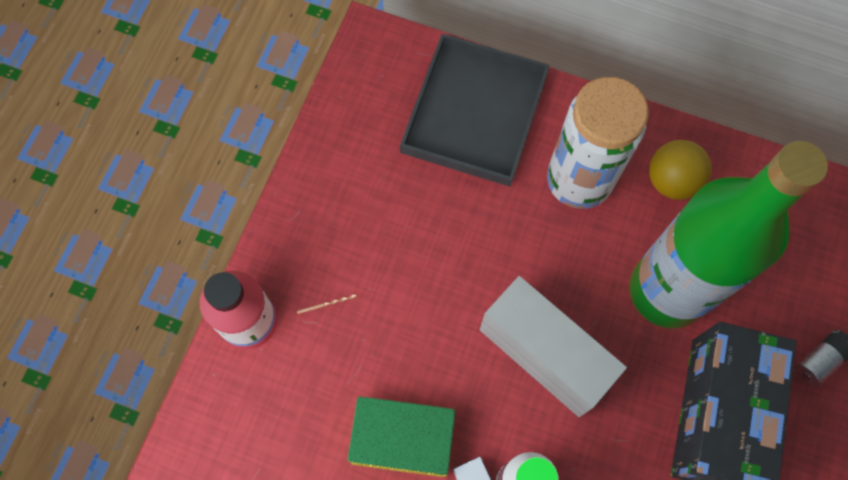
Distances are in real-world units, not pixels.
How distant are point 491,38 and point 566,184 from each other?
0.341 meters

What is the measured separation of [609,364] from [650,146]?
0.250m

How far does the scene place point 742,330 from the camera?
728 millimetres

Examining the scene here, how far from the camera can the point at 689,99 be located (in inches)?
40.85

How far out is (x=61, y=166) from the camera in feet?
5.780

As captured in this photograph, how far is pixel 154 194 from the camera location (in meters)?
1.743

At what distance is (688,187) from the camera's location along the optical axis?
0.805 meters

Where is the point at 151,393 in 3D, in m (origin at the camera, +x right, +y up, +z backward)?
(-0.508, -0.286, -1.620)

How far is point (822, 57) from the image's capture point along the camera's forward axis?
88.0 cm

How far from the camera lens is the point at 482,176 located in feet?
2.788

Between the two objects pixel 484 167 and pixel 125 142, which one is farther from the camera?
pixel 125 142

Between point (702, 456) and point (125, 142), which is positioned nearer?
point (702, 456)

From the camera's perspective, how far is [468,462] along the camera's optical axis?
0.747m

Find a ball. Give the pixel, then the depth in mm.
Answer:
(680, 169), 800 mm

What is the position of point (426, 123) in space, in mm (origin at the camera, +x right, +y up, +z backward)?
(2, 116, -870)

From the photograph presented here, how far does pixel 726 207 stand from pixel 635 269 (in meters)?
0.210

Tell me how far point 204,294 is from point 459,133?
1.011 feet

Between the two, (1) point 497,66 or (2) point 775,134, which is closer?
(1) point 497,66
